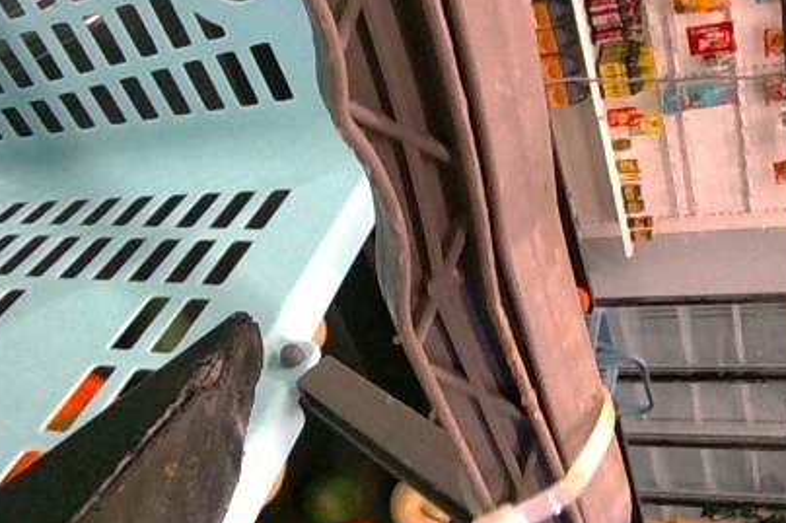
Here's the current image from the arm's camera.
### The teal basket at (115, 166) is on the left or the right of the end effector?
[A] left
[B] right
[A] left

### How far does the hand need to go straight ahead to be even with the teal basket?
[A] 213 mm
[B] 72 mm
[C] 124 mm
[A] 213 mm

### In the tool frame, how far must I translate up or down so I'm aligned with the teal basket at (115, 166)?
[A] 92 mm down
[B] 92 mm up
[A] 92 mm down

